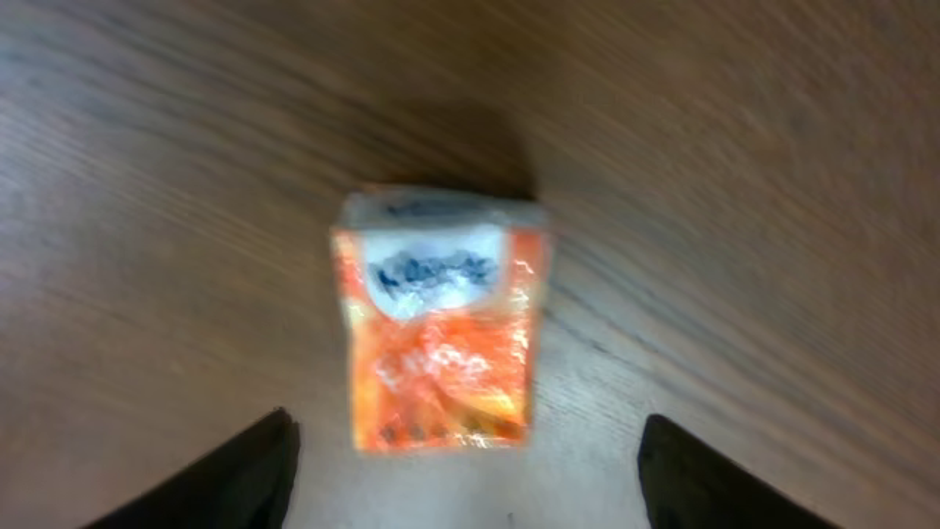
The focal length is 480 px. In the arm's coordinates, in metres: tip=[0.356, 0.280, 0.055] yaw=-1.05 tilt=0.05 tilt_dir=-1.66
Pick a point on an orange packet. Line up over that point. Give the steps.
Orange packet: at (438, 250)
Where the gripper would land: (460, 328)
Offset right in the image ≈ -0.005 m
Offset up in the image ≈ 0.023 m
Image right, in the arm's axes = (cos(yaw), sin(yaw)) = (cos(-1.05), sin(-1.05)) = (0.498, -0.867)
Image up, in the arm's axes = (-sin(yaw), cos(yaw)) = (0.867, 0.498)
Move = offset right × image right + offset up × image up = -0.005 × (0.498, -0.867) + 0.023 × (0.867, 0.498) = (0.017, 0.016) m
New position = tip + move = (0.356, 0.280) + (0.017, 0.016) = (0.373, 0.296) m
Distance to move = √(0.017² + 0.016²) = 0.023 m
Lined up before moving (within 0.02 m)? 0.023 ≥ 0.02, so no
